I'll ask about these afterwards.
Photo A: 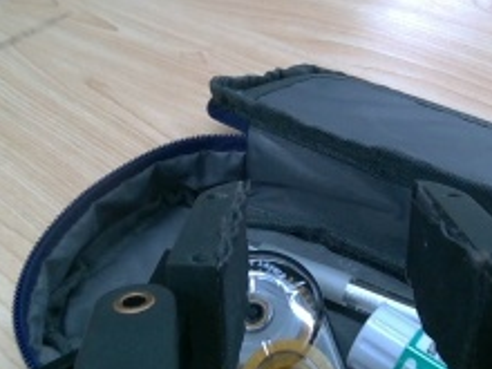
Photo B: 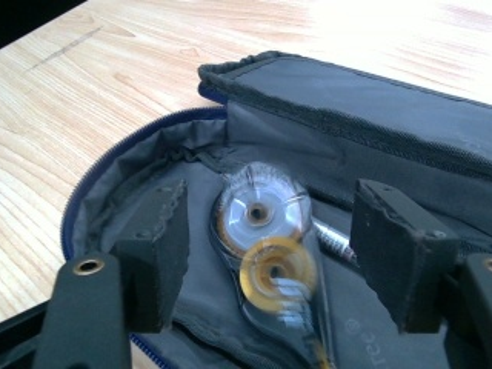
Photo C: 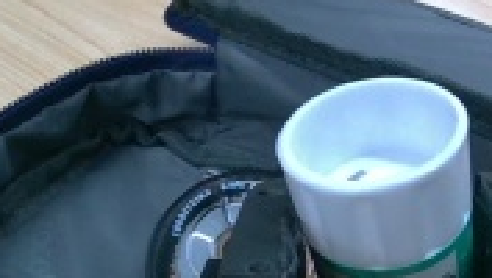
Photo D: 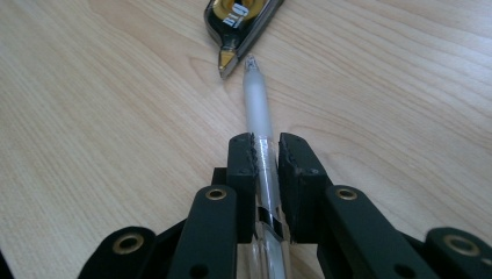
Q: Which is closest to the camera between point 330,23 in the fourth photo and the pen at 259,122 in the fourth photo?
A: The pen at 259,122 in the fourth photo
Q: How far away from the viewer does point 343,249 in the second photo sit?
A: ~6.2 in
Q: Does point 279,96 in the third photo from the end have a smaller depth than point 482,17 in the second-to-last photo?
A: Yes
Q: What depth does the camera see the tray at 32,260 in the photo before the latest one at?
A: ~6.8 in
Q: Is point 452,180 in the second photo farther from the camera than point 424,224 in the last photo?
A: Yes
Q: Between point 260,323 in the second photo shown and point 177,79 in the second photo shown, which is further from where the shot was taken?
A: Point 177,79 in the second photo shown
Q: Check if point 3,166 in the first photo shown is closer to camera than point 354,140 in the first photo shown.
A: No
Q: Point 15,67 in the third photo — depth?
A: ~10.5 in
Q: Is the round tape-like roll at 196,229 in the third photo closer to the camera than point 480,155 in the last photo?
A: No
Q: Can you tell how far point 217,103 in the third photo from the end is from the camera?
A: ~8.1 in
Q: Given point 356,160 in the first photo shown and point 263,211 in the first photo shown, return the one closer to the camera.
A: Point 356,160 in the first photo shown
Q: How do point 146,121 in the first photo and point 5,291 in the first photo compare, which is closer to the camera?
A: Point 5,291 in the first photo
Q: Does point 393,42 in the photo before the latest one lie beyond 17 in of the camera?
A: No
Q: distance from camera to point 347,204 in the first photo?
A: ~7.7 in
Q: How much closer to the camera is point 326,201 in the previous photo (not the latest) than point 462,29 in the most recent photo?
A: 2.6 in
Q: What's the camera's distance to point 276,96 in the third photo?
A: ~7.7 in
